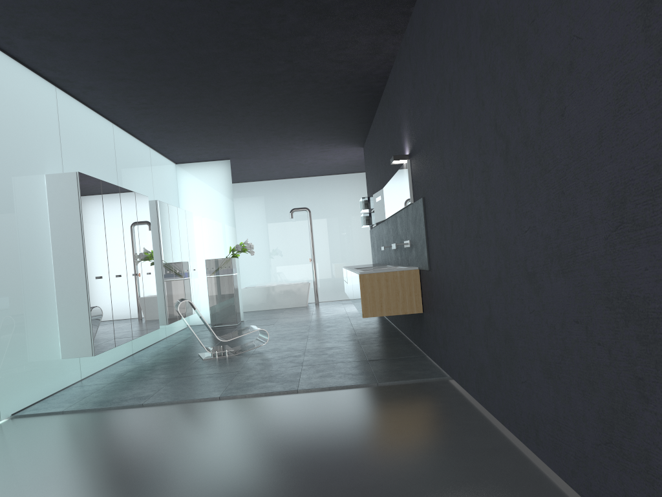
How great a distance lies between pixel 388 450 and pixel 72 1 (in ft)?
15.4

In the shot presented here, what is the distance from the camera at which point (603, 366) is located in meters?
2.46

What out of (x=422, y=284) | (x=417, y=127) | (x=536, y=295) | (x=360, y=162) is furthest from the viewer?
(x=360, y=162)

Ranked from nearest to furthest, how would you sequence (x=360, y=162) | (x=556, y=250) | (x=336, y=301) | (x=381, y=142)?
(x=556, y=250)
(x=381, y=142)
(x=360, y=162)
(x=336, y=301)

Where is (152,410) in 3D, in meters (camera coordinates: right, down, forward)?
(-1.71, 1.43, 5.47)

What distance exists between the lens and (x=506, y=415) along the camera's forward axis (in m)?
3.93

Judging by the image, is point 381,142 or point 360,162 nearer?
point 381,142

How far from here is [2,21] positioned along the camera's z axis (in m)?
5.43

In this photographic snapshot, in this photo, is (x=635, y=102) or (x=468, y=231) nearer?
(x=635, y=102)

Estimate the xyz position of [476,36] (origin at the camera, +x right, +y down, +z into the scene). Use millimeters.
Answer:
(982, -1511, 3862)

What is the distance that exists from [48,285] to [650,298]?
6.42 meters

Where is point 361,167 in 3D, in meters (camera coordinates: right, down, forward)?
(0.85, -2.66, 16.26)

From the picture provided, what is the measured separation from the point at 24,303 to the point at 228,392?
2.41 m

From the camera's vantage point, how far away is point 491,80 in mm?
3644

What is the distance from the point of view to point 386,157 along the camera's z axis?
9.28 metres

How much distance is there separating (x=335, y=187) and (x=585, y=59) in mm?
14904

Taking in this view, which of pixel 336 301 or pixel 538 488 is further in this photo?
pixel 336 301

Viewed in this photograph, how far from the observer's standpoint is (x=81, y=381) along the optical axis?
7260 millimetres

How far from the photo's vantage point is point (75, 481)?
3714 mm

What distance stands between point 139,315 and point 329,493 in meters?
6.18

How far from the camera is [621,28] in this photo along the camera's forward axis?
2.10m

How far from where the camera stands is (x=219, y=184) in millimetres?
13330

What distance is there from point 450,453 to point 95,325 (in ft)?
16.2
